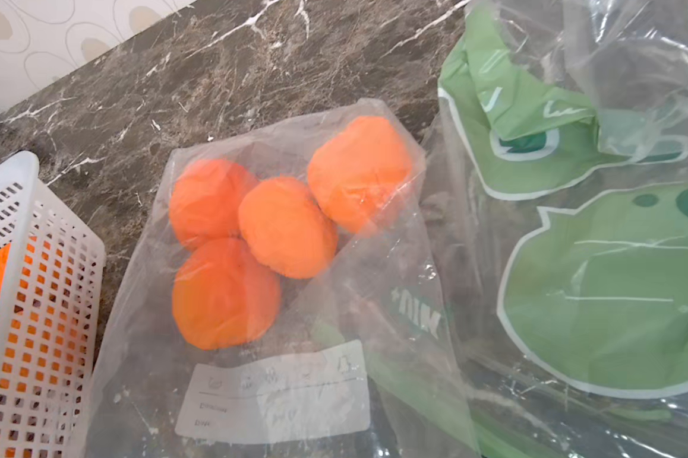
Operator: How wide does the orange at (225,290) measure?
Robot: 7.0 centimeters
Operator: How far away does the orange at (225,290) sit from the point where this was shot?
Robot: 27.0 centimeters
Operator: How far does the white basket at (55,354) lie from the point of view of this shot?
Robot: 33.2 centimeters
